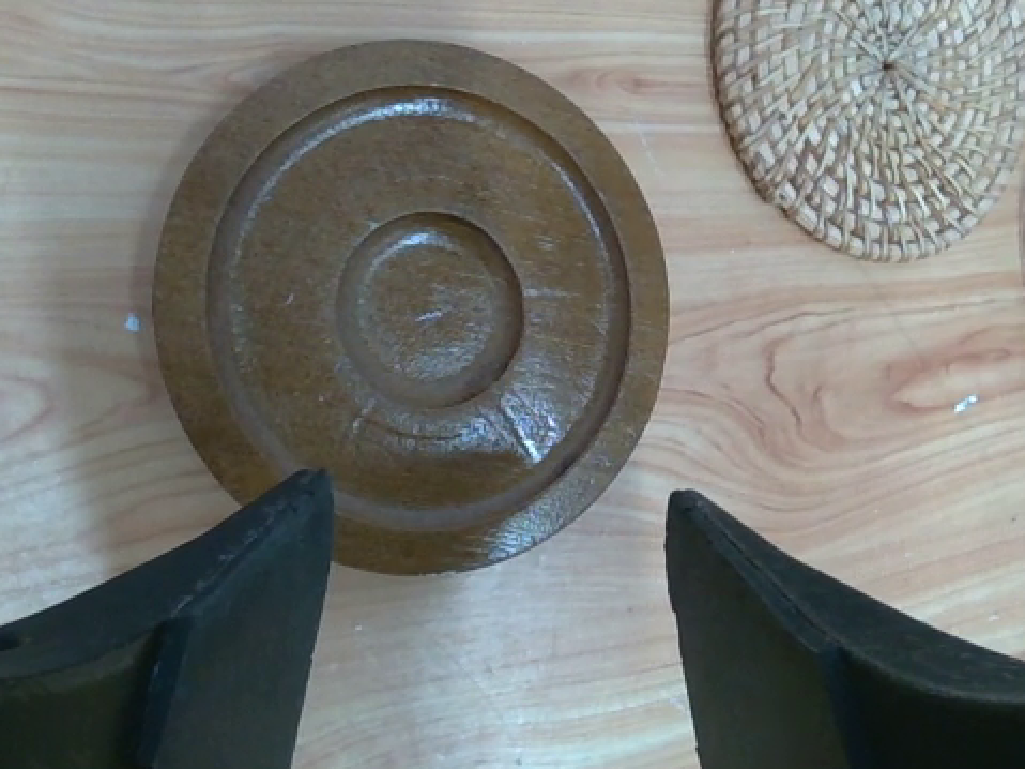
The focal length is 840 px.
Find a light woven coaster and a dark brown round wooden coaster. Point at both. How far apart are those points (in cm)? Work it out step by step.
Light woven coaster: pixel (869, 52), depth ≈ 22.1 cm
Dark brown round wooden coaster: pixel (414, 283), depth ≈ 17.3 cm
Offset in the image plane ≈ 13.5 cm
Depth offset = 22.1 − 17.3 = 4.8 cm
Total distance = √(offset in the image plane² + depth offset²) = √(13.5² + 4.8²) = 14.3 cm
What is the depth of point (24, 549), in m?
0.156
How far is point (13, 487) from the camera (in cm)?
15.4
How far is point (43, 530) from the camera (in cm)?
15.7
